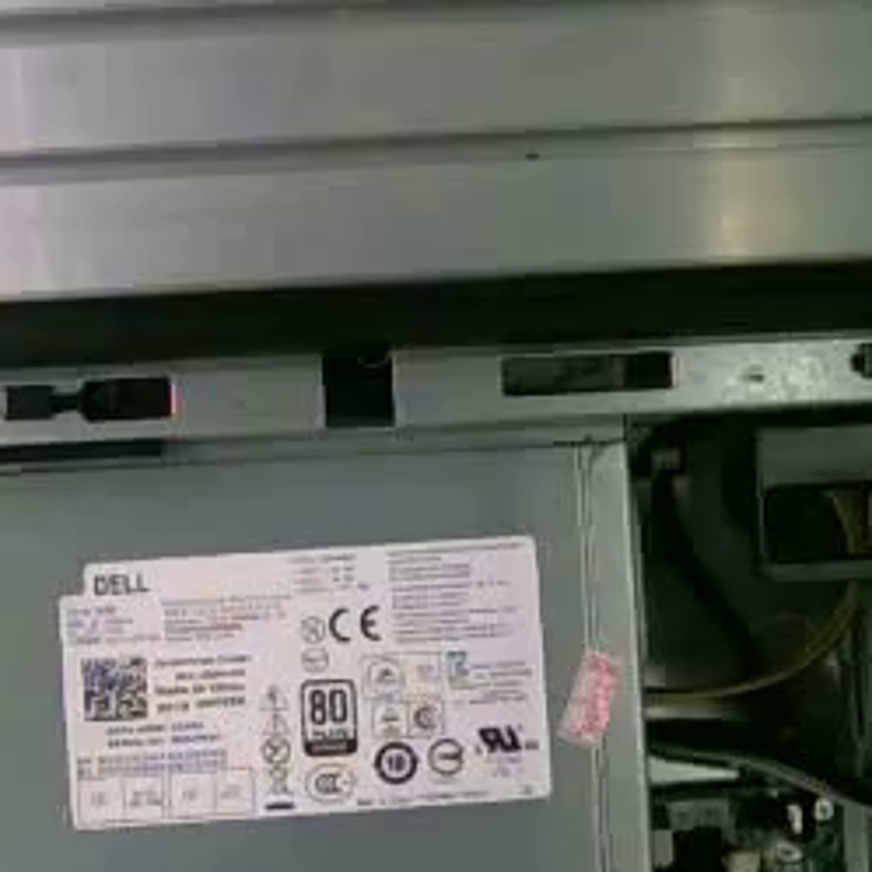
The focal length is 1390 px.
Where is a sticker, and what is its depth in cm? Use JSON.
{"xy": [285, 681], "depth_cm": 22.3}
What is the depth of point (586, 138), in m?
0.387
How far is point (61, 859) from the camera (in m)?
0.222
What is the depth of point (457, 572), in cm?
22.4
